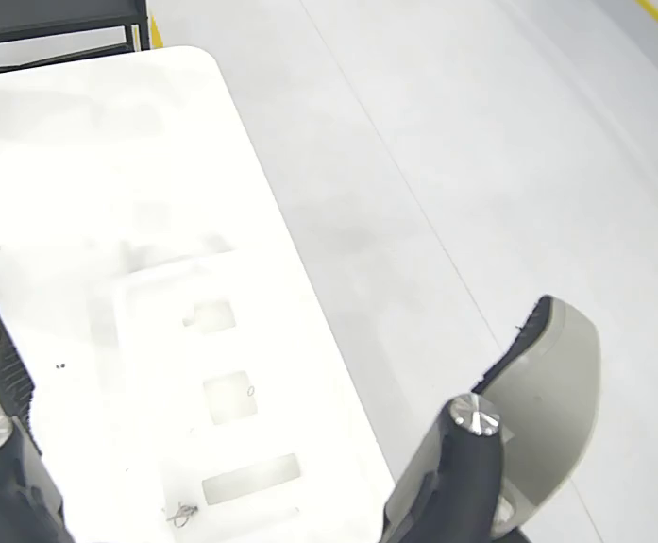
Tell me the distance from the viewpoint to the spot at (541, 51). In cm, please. 193.8 centimetres
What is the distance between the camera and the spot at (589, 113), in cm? 182.5 centimetres
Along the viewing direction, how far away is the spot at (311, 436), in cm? 46.1 centimetres
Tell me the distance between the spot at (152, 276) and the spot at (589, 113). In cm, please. 187.2 centimetres
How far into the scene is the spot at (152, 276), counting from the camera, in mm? 482 millimetres
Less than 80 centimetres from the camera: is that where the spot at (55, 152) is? yes
